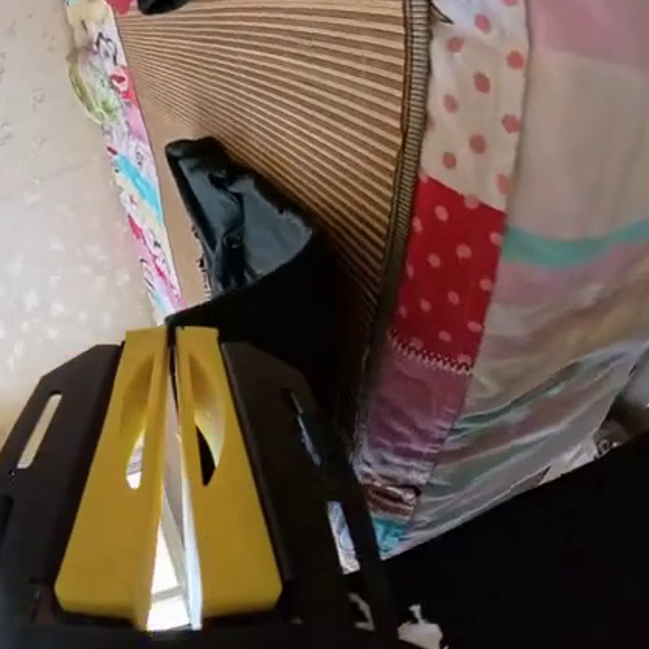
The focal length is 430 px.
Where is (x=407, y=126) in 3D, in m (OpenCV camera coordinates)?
(0.046, -0.096, 0.211)

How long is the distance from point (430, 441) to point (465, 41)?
0.268 metres

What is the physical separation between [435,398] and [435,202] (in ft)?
0.451

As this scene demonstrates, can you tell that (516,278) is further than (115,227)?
No

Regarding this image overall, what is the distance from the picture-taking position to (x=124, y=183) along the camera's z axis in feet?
4.829

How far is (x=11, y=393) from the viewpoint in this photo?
6.391 ft

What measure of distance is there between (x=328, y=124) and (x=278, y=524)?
257mm

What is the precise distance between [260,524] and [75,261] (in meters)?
2.012

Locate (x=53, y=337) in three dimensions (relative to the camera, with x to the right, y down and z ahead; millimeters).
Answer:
(-1358, 59, 1900)

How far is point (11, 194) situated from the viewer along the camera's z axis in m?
1.370

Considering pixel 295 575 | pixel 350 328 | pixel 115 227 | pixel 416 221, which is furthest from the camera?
pixel 115 227

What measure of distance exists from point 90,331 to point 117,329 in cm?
14.2

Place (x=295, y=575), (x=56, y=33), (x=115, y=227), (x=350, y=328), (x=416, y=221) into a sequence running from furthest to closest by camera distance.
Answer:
(x=115, y=227), (x=56, y=33), (x=350, y=328), (x=416, y=221), (x=295, y=575)

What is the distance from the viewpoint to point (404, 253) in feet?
0.825

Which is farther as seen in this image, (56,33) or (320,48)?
(56,33)

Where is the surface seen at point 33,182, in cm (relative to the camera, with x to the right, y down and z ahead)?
(-110.8, -59.6, 139.7)

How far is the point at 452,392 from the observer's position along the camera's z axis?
29.6 centimetres

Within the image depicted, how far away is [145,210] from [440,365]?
1259 mm

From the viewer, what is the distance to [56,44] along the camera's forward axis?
45.06 inches

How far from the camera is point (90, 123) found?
4.577ft

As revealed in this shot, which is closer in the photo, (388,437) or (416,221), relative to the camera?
(416,221)

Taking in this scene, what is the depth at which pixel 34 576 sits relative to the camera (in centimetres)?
4.8

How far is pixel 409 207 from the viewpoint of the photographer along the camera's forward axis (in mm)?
235
